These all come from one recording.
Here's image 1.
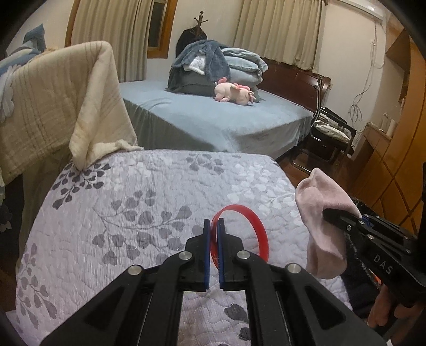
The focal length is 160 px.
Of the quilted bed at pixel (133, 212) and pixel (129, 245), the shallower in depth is pixel (129, 245).
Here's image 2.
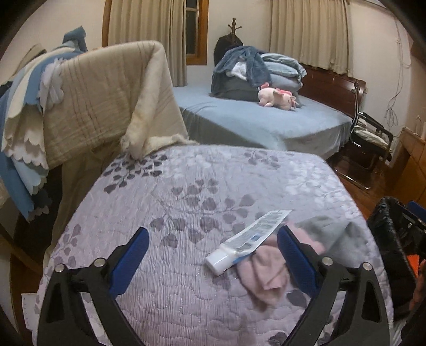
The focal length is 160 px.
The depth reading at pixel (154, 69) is 12.3 in.
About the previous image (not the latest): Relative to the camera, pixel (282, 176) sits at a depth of 15.1 in.
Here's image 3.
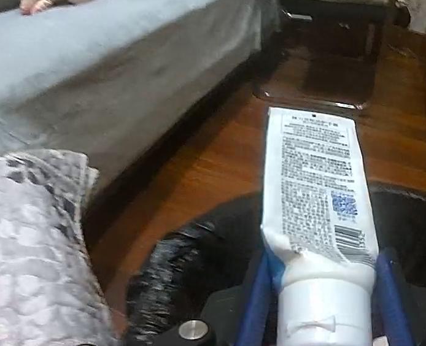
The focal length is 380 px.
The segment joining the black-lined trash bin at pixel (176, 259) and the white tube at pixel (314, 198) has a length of 5.3 in.
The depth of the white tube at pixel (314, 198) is 5.5 in.
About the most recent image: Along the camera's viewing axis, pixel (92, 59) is 29.2 in out.
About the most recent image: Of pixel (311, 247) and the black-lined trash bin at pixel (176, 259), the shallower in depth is pixel (311, 247).
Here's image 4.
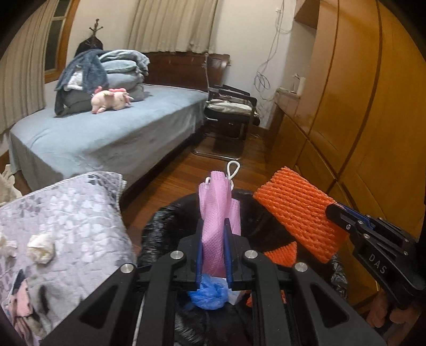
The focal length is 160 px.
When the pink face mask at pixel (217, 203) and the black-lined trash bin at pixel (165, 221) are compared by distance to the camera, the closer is the pink face mask.
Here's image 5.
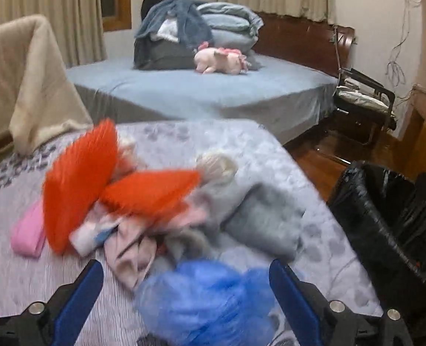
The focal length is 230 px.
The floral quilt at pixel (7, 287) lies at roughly 5.4 in from the camera.
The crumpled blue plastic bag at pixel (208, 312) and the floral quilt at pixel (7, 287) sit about 8.4 in from each other.
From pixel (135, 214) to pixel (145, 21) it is 57.6 in.
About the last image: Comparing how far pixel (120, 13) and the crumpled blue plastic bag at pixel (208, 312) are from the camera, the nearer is the crumpled blue plastic bag at pixel (208, 312).
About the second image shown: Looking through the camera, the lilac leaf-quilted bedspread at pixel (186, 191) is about 11.3 in away.
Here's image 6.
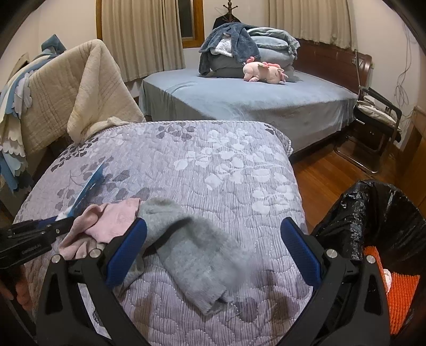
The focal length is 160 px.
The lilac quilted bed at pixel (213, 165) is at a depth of 9.6 in.
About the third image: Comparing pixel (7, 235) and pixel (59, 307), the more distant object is pixel (7, 235).
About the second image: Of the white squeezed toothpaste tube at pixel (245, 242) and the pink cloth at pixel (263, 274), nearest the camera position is the pink cloth.
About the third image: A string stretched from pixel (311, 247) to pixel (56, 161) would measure 15.3 in.
